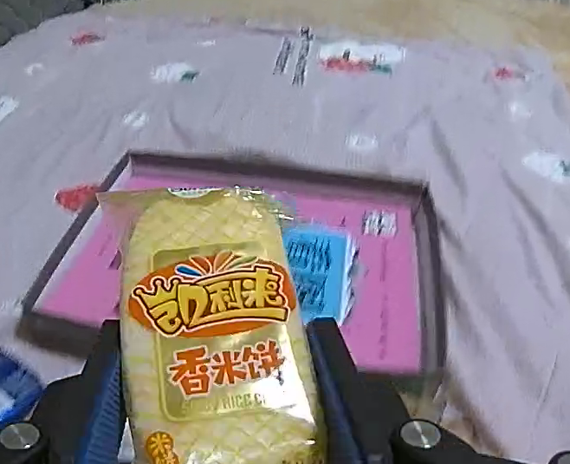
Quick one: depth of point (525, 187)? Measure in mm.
approx. 546 mm
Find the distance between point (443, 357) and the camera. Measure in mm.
approx. 338 mm
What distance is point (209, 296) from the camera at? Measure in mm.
approx. 111 mm
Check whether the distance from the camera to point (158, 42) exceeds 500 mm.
yes
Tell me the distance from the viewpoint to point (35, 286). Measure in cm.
approx. 37.1 cm
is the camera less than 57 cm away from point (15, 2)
no
